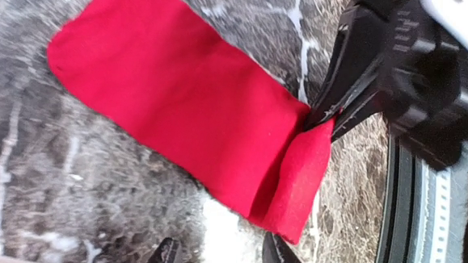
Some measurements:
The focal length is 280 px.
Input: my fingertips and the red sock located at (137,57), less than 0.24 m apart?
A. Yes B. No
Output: A
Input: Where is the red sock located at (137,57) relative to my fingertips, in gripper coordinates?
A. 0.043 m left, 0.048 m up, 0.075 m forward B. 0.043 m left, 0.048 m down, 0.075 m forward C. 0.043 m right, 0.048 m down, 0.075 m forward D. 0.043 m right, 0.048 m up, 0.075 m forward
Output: A
